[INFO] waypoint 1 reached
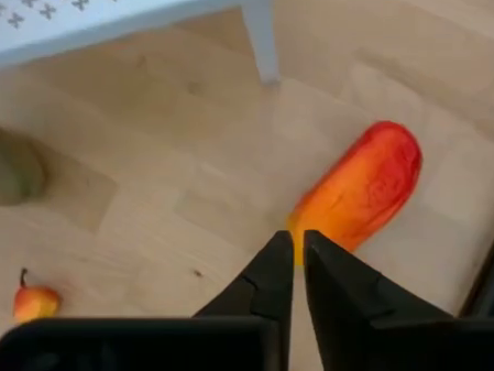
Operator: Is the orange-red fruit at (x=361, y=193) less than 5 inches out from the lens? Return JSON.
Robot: {"value": false}
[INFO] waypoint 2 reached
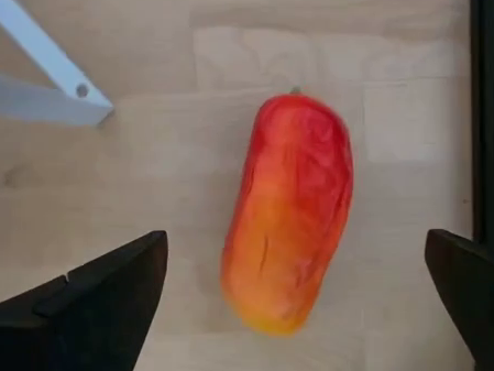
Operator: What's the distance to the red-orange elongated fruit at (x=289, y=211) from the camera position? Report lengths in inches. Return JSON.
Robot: {"value_in": 6.2}
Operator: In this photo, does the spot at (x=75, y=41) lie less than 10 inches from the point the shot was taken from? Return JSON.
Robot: {"value": true}
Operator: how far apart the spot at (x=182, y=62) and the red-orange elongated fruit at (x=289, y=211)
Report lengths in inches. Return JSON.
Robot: {"value_in": 4.2}
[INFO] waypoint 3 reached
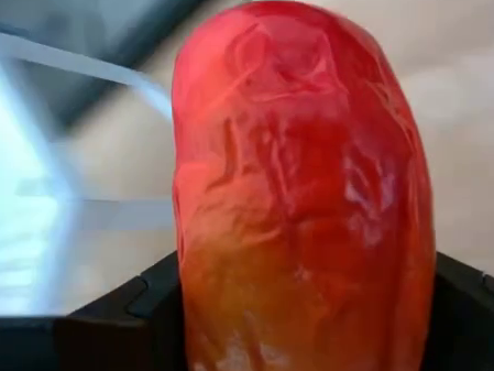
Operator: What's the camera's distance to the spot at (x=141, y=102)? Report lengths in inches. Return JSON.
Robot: {"value_in": 14.2}
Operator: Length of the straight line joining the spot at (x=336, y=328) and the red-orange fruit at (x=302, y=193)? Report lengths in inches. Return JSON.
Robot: {"value_in": 1.0}
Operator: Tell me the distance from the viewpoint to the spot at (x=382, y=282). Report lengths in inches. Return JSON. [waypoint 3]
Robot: {"value_in": 2.5}
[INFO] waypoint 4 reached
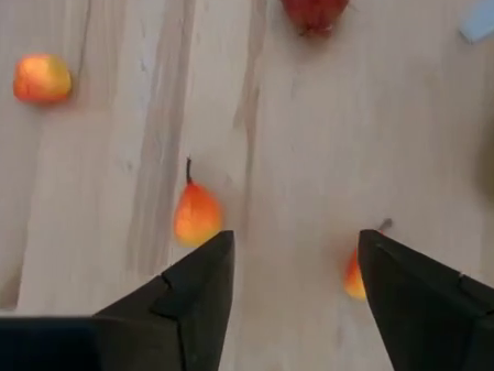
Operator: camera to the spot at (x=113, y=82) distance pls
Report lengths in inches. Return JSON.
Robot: {"value_in": 9.3}
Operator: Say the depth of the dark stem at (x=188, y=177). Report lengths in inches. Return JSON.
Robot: {"value_in": 8.8}
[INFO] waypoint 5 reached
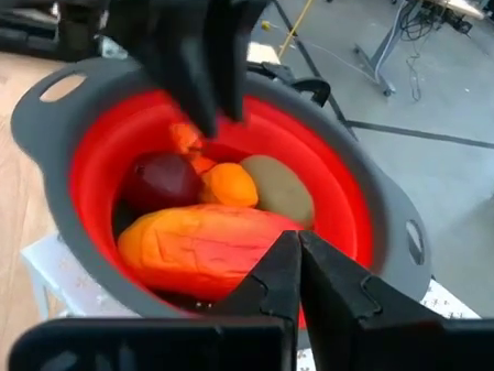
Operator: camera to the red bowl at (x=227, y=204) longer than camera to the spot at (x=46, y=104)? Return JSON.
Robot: {"value": true}
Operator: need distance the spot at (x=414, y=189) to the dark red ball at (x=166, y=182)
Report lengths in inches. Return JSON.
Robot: {"value_in": 87.9}
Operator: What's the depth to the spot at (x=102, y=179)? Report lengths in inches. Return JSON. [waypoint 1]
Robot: {"value_in": 12.0}
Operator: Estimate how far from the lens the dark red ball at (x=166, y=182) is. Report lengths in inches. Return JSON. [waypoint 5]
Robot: {"value_in": 8.6}
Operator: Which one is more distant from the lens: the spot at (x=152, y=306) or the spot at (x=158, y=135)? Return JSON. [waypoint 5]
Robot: {"value": "spot at (x=158, y=135)"}
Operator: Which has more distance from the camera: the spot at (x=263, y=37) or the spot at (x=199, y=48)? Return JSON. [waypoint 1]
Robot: {"value": "spot at (x=199, y=48)"}
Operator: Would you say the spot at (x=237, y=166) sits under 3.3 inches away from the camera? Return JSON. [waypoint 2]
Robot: {"value": false}
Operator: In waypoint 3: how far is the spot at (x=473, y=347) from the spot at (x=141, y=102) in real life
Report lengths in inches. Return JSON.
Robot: {"value_in": 13.8}
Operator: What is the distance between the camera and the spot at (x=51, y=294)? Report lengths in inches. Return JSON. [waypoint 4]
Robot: {"value_in": 8.9}
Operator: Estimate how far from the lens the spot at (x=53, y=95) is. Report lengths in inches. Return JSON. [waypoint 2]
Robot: {"value_in": 5.7}
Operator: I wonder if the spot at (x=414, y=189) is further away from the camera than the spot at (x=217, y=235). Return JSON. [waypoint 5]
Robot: {"value": true}
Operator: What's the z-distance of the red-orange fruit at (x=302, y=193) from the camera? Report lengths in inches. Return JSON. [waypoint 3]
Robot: {"value_in": 2.5}
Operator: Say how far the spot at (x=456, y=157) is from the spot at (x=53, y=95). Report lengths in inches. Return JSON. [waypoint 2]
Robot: {"value_in": 8.2}
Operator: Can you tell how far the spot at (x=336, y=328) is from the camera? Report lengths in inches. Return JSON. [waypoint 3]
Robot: {"value_in": 2.5}
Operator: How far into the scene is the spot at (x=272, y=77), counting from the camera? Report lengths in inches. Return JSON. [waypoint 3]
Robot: {"value_in": 2.8}
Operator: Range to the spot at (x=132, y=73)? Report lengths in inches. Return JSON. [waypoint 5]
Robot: {"value_in": 8.8}
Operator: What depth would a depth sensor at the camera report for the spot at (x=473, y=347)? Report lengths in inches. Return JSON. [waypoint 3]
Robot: {"value_in": 2.4}
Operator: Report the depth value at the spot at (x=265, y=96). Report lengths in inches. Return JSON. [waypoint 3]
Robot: {"value_in": 2.7}
